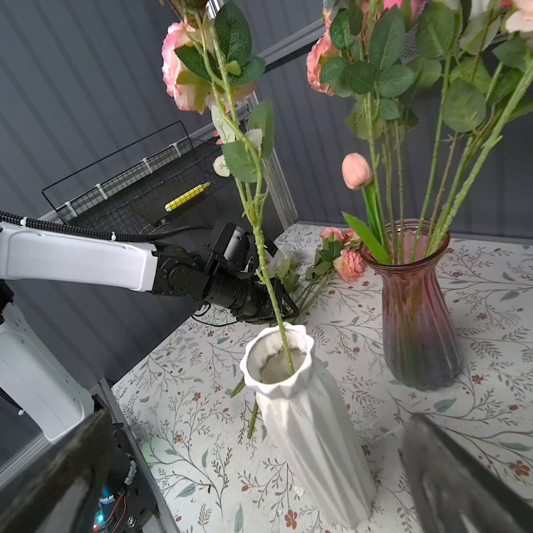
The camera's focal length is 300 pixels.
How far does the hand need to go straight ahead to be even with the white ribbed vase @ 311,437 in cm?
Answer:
Around 10.7 cm.
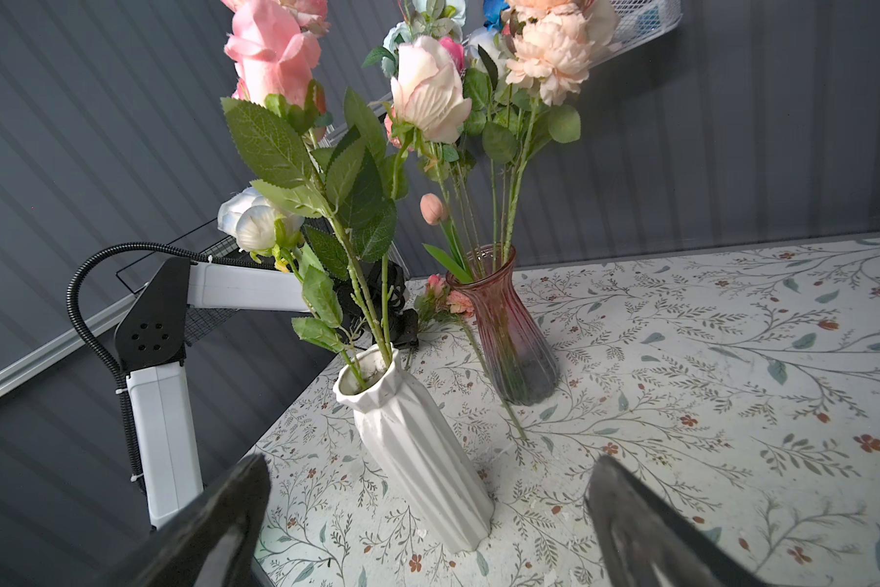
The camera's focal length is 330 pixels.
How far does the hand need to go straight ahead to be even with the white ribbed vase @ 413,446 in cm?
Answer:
Around 14.9 cm.
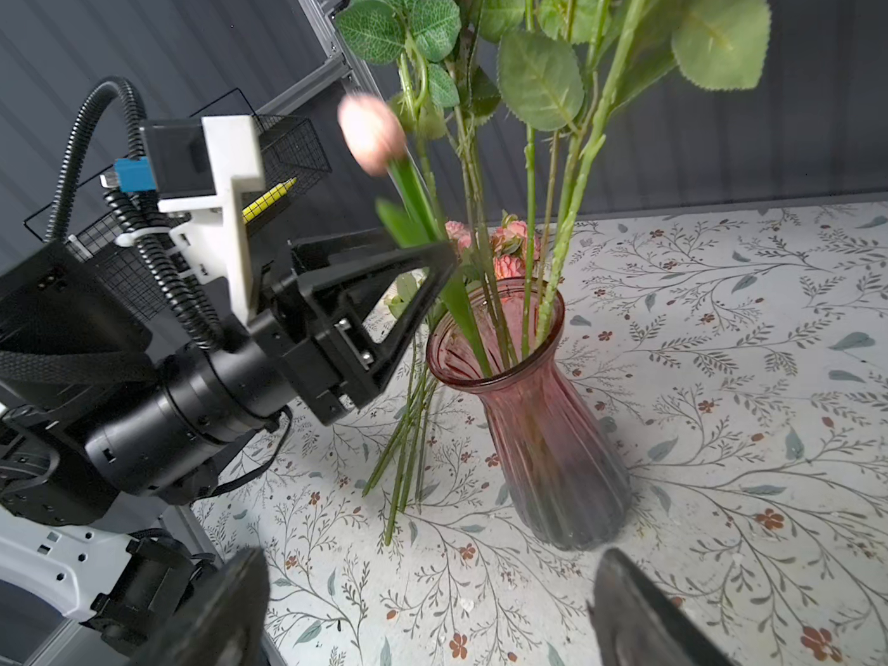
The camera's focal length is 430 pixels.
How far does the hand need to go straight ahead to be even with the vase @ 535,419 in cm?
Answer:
Around 17.6 cm.
